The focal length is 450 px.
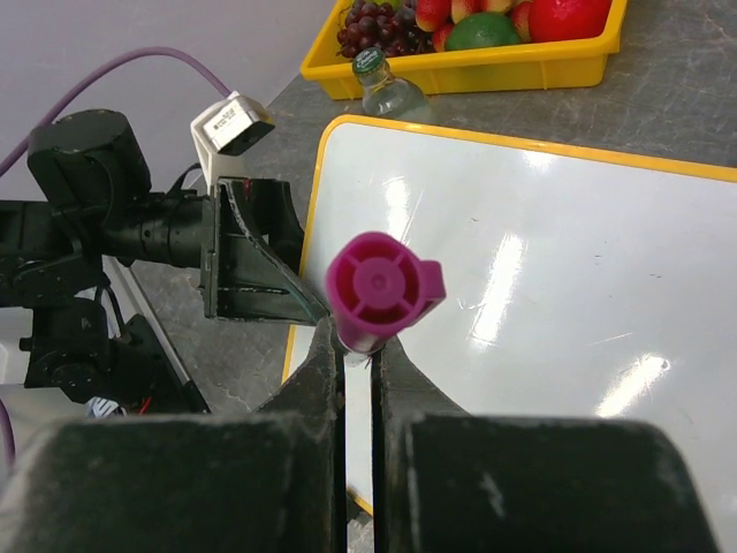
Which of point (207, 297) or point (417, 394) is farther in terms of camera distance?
point (207, 297)

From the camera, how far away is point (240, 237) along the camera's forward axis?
31.2cm

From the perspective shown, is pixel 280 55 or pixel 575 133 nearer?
pixel 575 133

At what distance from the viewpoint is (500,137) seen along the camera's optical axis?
243 millimetres

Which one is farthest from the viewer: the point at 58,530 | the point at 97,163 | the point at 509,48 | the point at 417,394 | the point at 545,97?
the point at 545,97

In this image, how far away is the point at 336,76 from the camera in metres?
0.561

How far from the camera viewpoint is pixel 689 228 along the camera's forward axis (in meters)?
0.195

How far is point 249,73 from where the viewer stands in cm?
72.8

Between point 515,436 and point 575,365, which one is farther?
point 575,365

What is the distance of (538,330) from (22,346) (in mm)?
418

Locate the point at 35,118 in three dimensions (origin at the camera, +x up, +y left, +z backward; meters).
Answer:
(0.208, 0.434, -0.583)

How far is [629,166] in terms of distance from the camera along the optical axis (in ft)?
0.676

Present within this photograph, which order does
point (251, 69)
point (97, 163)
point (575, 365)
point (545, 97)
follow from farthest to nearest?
point (251, 69), point (545, 97), point (97, 163), point (575, 365)

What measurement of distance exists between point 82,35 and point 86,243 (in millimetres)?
390

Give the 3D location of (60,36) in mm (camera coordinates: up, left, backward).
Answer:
(301, 383, -557)

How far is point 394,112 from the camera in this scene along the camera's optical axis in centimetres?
38.2

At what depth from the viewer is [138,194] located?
1.113 feet

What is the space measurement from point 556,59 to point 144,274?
1.889ft

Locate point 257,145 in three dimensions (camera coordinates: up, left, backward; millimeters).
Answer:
(193, 160, -660)

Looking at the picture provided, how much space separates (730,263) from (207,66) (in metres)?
0.709

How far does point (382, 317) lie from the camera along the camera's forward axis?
6.8 cm

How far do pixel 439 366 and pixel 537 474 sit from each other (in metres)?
0.250

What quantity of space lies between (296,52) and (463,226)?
63.4 cm
